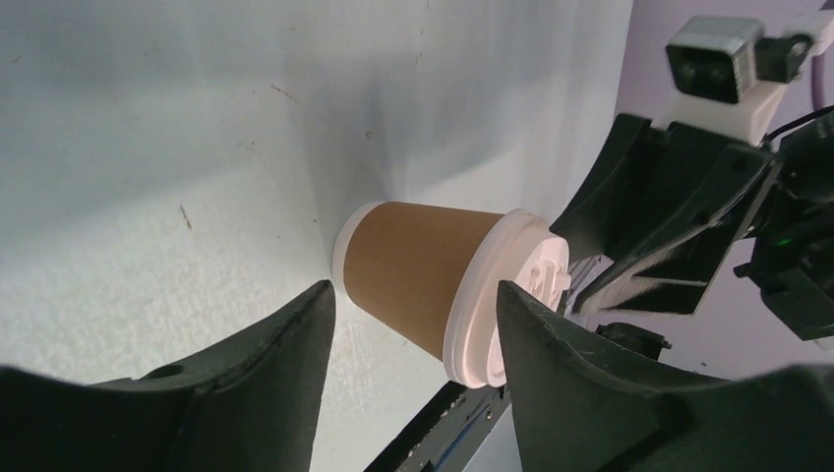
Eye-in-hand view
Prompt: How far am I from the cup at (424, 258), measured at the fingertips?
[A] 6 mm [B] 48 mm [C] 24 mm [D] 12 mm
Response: B

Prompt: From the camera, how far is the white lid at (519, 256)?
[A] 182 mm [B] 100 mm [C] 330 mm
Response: A

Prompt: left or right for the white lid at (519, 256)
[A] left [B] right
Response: B

